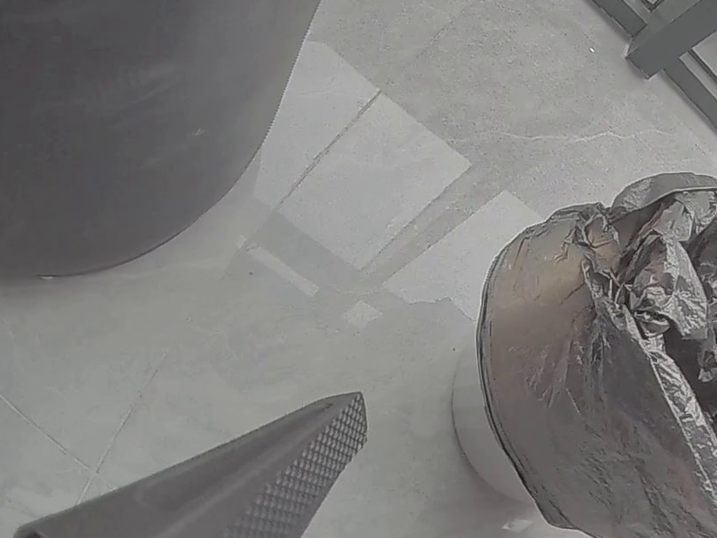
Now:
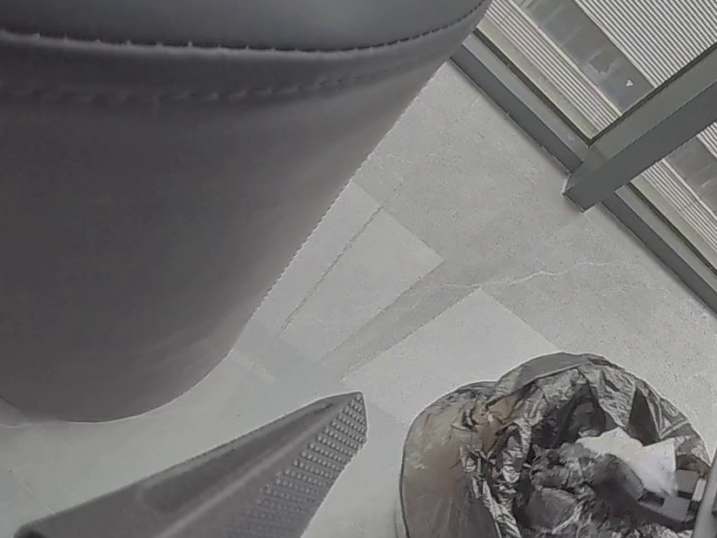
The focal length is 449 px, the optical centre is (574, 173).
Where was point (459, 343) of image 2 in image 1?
[520, 199]
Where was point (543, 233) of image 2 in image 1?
[607, 93]
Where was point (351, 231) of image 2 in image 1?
[393, 66]
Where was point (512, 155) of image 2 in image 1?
[570, 11]
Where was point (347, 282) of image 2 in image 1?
[389, 121]
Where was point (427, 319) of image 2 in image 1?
[484, 169]
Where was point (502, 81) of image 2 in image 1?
out of view
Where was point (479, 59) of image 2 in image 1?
out of view
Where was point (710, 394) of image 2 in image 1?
out of view
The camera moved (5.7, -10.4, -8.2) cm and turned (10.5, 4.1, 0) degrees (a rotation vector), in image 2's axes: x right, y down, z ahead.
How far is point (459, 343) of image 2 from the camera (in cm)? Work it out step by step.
In image 1: (520, 199)
Lens distortion: too large to triangulate
Depth by eye: about 56.1 cm
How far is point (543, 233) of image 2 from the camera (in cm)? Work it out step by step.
In image 1: (607, 93)
Lens distortion: small
With the camera's turn undone = (607, 93) rotated by (-10.5, -4.1, 0) degrees = (574, 176)
Shift in y = 176 - 233 = -57 px
Pixels from centre = 176 - 173 = 3 px
Depth = (focal length * move down - pixels from centre * move ahead) / shift = (449 * (-10.4) - 3 * (-8.2)) / (-57) = (-4669.6 - (-24.6)) / (-57) = -4645 / (-57) = 81.5 cm
